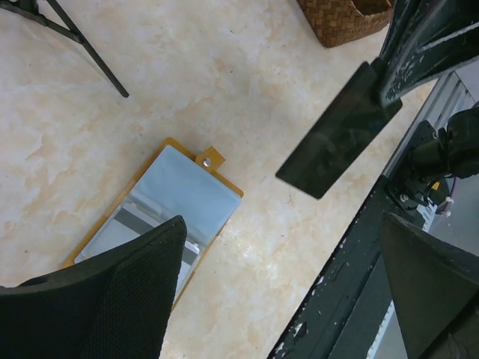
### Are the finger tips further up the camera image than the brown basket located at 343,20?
no

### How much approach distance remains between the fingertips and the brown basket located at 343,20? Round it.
40 cm

